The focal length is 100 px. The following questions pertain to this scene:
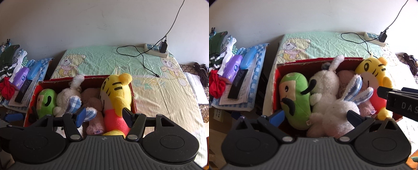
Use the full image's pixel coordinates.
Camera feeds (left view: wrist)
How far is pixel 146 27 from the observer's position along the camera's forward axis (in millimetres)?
496

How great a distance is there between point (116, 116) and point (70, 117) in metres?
0.13

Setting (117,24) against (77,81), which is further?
(117,24)

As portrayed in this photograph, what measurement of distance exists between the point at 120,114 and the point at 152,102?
0.23 metres

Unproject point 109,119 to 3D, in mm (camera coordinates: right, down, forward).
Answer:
(10, 78, 206)

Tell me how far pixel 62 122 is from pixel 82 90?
0.693 feet

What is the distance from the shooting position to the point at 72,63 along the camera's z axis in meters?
0.52

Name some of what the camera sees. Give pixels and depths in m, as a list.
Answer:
- yellow tiger (117,91): 0.201 m

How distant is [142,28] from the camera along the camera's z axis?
50.6cm

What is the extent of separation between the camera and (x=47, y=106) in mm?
225

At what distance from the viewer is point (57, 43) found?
598mm

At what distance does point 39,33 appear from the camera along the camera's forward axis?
20.32 inches

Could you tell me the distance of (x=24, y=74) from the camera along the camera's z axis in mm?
449

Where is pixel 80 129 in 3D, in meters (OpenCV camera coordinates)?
(-0.052, 0.094, 0.189)

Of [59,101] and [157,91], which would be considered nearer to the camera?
[59,101]

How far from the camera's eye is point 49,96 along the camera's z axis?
211 mm

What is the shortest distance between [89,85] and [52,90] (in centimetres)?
11.5

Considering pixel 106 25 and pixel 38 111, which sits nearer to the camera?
pixel 38 111
